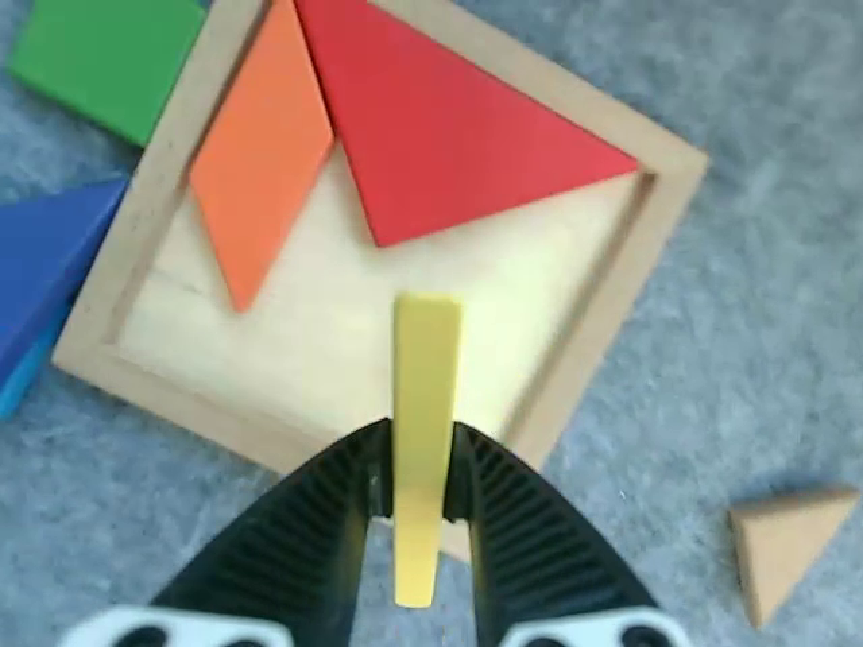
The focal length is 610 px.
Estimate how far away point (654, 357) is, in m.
0.168
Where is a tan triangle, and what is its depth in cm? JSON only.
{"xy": [784, 539], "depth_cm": 16.9}
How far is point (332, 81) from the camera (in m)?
0.143
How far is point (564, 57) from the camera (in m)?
0.156
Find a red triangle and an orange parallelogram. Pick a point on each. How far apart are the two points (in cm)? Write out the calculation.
Red triangle: pixel (445, 135), depth ~ 14.7 cm
Orange parallelogram: pixel (262, 170), depth ~ 14.5 cm
Offset across the image ~ 4.4 cm
Depth offset = 14.7 - 14.5 = 0.2 cm
Distance = sqrt(offset across the image**2 + depth offset**2) = sqrt(4.4**2 + 0.2**2) = 4.4 cm
